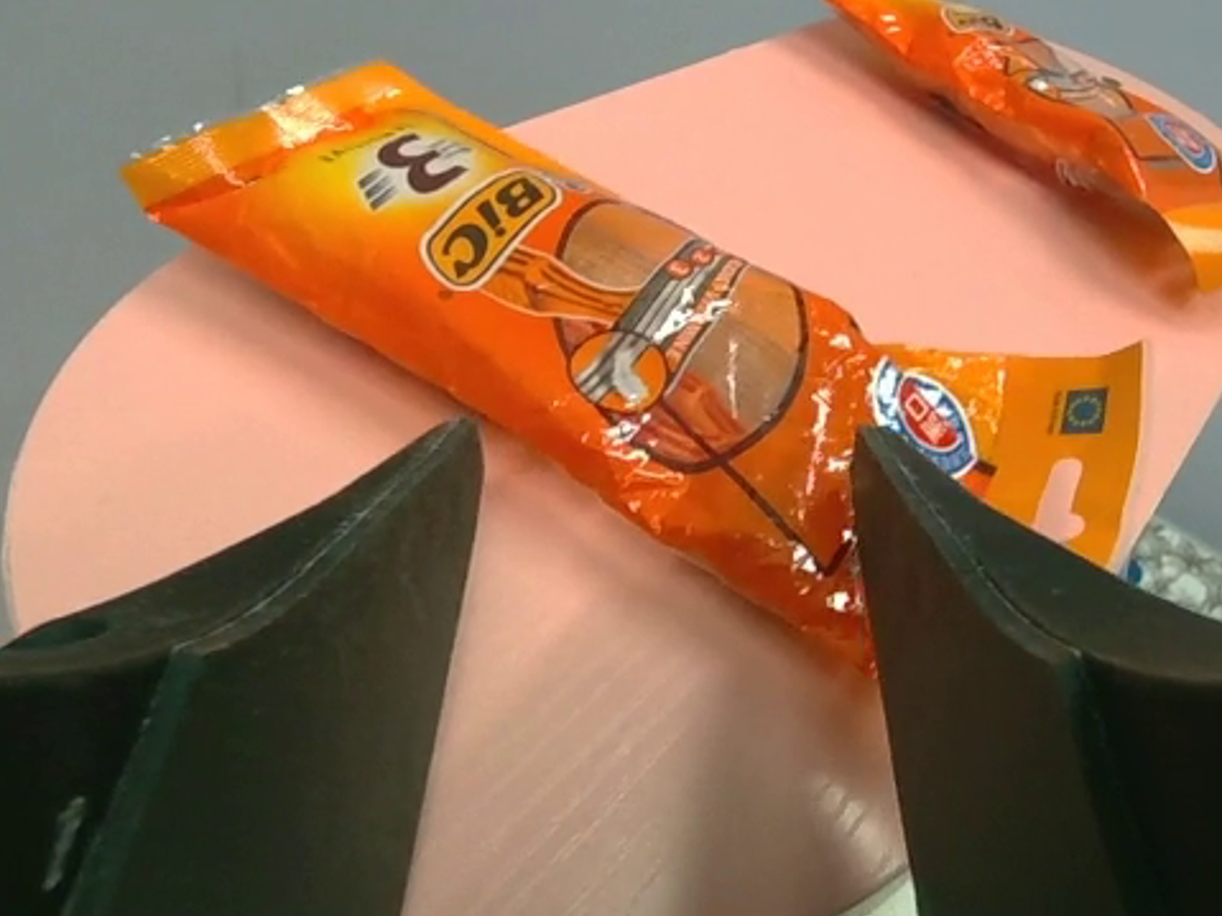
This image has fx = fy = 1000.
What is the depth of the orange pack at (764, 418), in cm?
17.2
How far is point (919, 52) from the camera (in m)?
0.312
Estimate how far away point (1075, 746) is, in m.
0.060
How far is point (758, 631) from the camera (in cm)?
15.7
